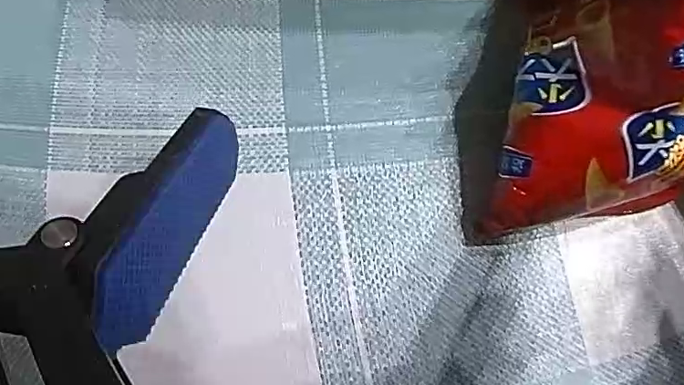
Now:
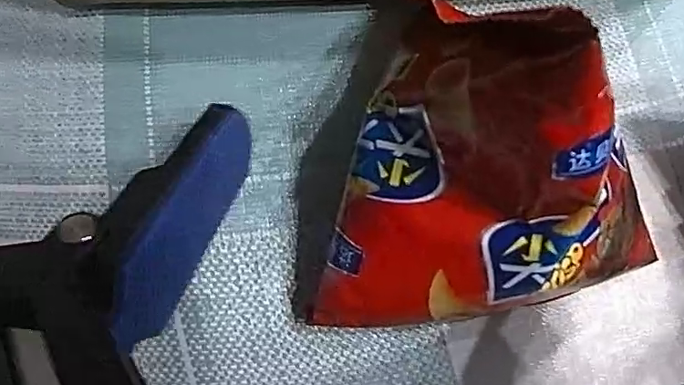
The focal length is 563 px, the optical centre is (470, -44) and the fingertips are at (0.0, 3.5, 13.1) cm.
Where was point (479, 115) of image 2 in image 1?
[617, 37]
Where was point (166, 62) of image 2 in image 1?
[336, 33]
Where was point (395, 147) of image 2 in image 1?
[550, 75]
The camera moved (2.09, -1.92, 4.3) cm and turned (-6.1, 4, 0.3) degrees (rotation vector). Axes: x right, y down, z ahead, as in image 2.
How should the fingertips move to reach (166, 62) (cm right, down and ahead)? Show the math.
Same point in image 1: (336, 33)
Lens distortion: too large to triangulate
Depth by eye: about 11.7 cm
Right of the camera: about -7.2 cm
Down from the camera: about 2.5 cm
From the fingertips = (right, down, depth) - fingertips = (-7.2, 2.5, 11.7) - (0.0, 3.5, 13.1) = (-7.2, -1.0, -1.4) cm
Between the fingers? no
